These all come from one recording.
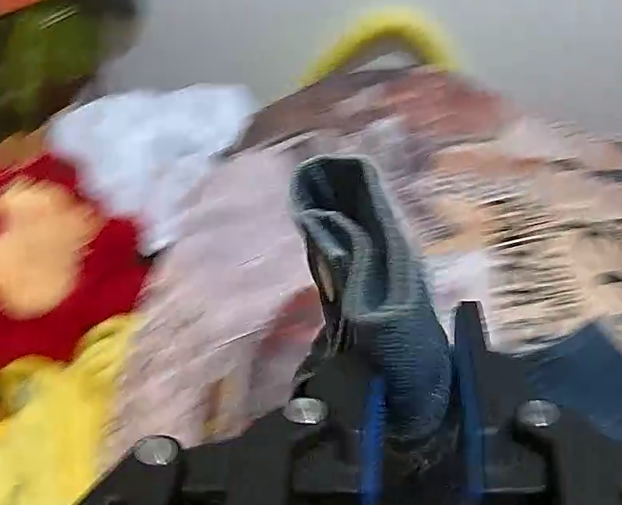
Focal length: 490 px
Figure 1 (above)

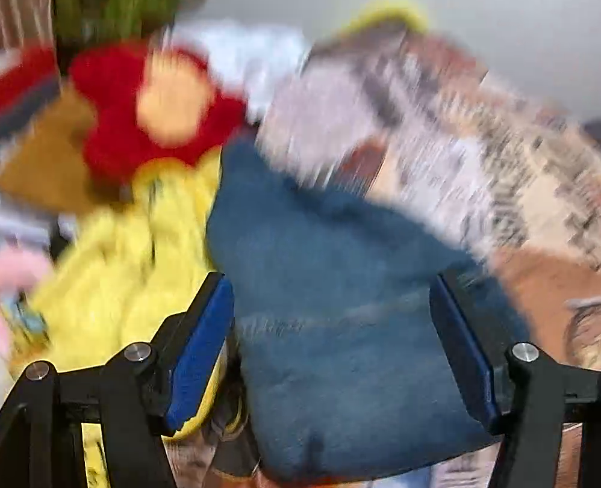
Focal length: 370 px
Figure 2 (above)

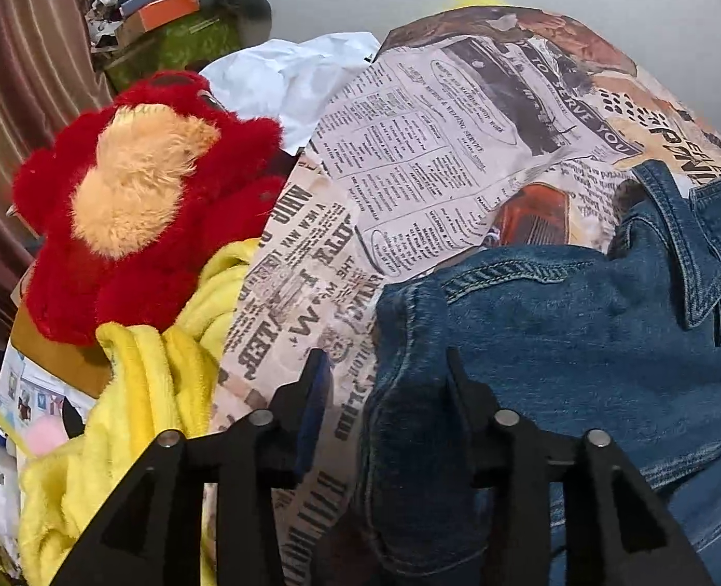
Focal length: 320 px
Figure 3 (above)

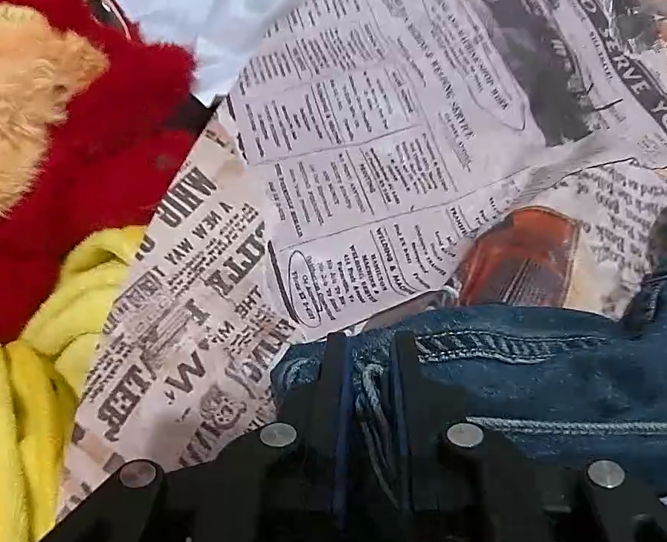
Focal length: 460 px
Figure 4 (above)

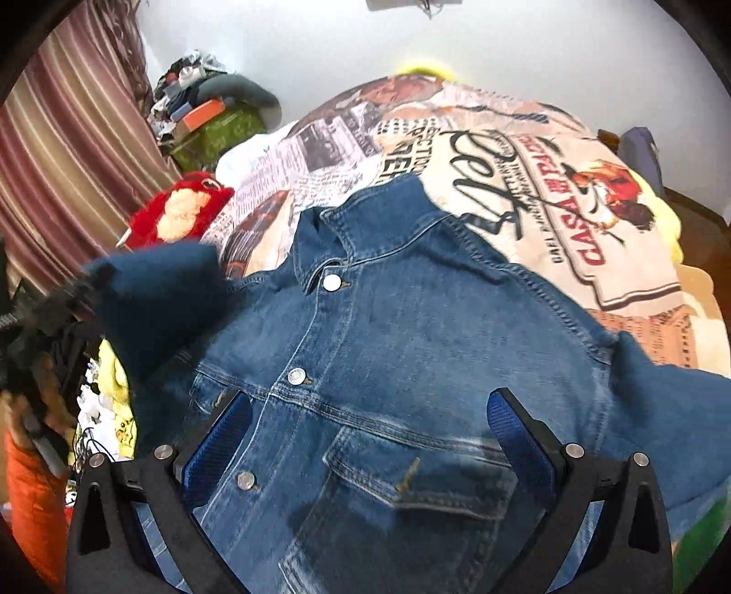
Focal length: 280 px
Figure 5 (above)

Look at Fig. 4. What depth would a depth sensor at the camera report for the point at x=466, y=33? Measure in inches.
10.2 inches

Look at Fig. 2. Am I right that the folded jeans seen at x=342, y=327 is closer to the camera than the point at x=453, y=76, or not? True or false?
True

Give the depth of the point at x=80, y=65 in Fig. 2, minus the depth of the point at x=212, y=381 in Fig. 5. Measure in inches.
6.0 inches

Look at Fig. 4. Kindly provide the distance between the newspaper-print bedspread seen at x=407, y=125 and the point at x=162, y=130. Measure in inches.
6.1 inches

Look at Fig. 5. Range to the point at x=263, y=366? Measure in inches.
10.5 inches

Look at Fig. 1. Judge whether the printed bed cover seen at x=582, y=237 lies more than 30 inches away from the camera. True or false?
False

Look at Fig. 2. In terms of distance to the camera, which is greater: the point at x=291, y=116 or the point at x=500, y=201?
The point at x=291, y=116

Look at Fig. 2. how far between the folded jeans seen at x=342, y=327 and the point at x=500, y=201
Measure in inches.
12.6 inches

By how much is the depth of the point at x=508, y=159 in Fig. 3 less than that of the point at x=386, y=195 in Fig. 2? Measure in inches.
10.5 inches

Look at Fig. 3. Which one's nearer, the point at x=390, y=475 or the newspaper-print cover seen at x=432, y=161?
The point at x=390, y=475

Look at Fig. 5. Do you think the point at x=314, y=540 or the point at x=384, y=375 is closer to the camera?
The point at x=314, y=540

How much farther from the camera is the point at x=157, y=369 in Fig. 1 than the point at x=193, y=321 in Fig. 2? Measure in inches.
12.5 inches

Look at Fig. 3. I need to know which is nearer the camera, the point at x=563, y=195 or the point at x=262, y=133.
The point at x=563, y=195

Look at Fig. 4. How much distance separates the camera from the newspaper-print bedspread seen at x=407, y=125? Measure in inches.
9.3 inches

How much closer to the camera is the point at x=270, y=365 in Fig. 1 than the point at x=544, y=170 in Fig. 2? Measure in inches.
3.1 inches

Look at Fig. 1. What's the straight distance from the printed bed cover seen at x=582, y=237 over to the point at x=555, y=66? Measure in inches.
43.7 inches

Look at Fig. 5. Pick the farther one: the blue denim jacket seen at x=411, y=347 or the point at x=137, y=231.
The point at x=137, y=231

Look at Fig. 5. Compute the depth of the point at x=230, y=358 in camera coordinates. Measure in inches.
12.1 inches

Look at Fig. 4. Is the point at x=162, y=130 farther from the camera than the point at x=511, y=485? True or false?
True

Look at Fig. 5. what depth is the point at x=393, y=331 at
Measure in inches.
9.2 inches

